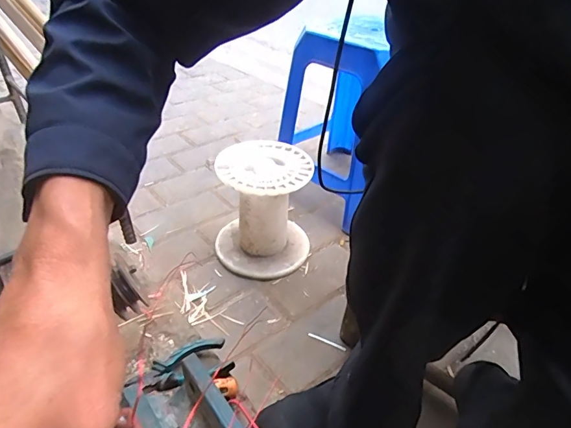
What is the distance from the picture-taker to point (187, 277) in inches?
36.13

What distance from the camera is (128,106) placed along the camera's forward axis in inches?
10.31

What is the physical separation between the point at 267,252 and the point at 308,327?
8.12 inches

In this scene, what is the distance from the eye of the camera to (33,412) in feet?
0.576

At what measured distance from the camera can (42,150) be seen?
22.7 centimetres

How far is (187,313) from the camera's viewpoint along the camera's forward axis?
0.840m

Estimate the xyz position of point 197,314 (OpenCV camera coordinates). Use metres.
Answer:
(-0.178, 0.202, 0.839)

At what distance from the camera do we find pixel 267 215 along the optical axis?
2.904 feet

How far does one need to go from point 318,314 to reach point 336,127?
2.291 feet

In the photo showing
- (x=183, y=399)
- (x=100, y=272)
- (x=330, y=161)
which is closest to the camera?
(x=100, y=272)

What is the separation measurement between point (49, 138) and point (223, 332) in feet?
2.114

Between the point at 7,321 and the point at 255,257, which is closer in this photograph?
the point at 7,321

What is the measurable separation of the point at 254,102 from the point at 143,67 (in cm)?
157.8

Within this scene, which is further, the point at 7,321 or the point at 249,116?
the point at 249,116

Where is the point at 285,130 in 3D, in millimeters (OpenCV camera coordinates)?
(-1, -215, 1075)

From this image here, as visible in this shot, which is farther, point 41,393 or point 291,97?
point 291,97

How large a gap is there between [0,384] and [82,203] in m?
0.089

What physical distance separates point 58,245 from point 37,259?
0.011m

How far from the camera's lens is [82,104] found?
0.245 meters

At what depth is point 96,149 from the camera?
237 millimetres

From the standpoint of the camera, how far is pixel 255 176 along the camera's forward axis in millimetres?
835

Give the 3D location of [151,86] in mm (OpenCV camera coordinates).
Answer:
(-93, -88, 289)

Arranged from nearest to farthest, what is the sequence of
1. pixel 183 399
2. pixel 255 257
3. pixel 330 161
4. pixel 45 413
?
pixel 45 413, pixel 183 399, pixel 255 257, pixel 330 161
